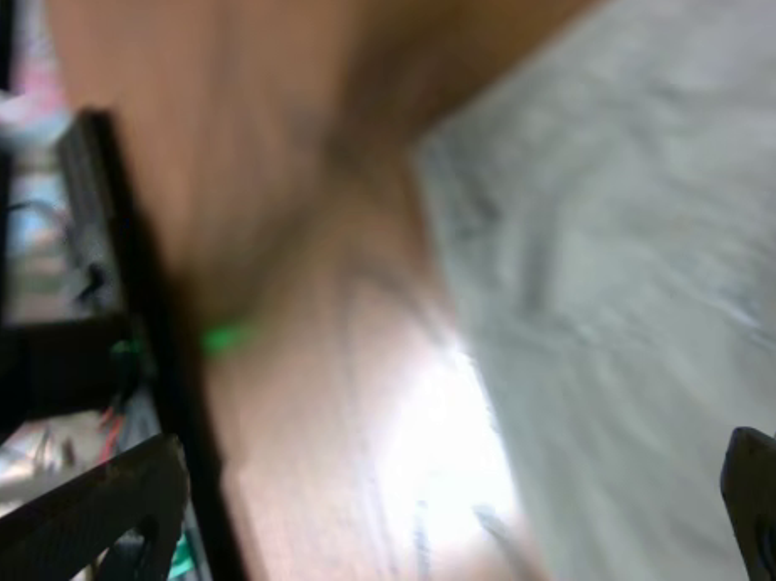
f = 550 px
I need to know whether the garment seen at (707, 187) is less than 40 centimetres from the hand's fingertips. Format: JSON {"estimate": true}
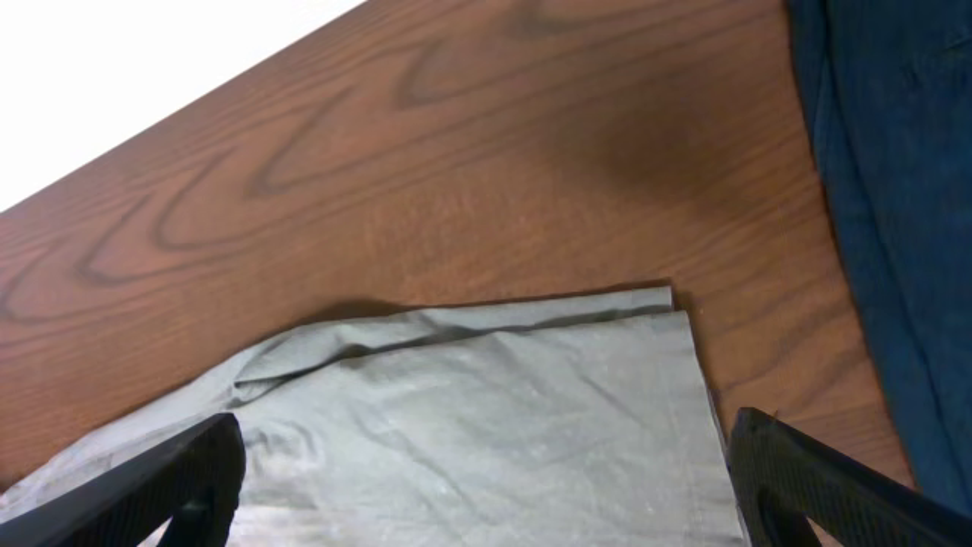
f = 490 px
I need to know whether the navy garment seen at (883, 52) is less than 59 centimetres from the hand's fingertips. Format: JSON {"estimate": true}
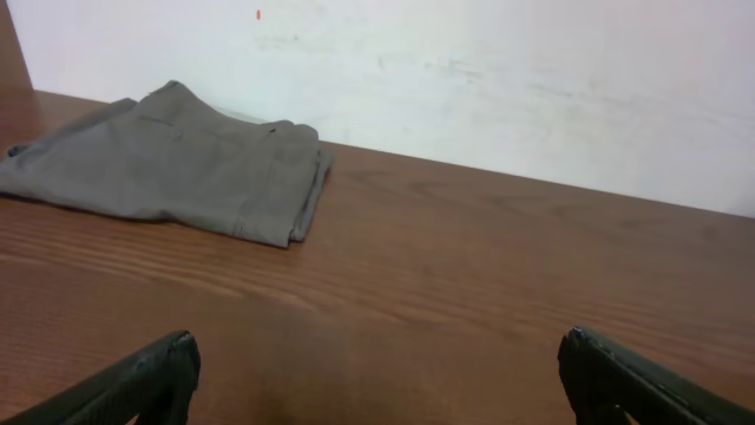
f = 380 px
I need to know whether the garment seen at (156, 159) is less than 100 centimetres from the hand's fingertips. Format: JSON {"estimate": true}
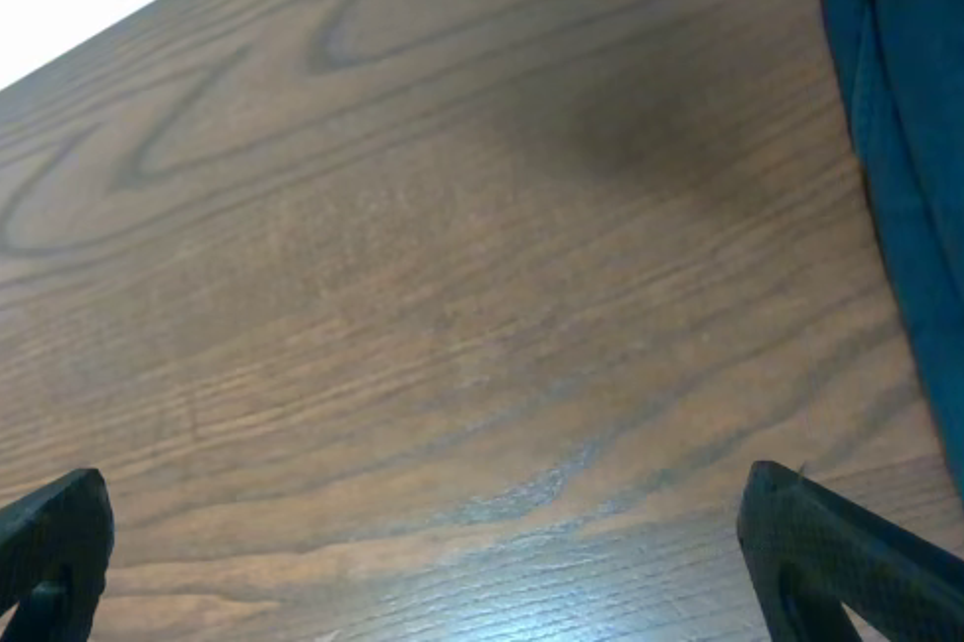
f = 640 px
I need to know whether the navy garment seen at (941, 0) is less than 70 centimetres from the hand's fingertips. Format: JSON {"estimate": true}
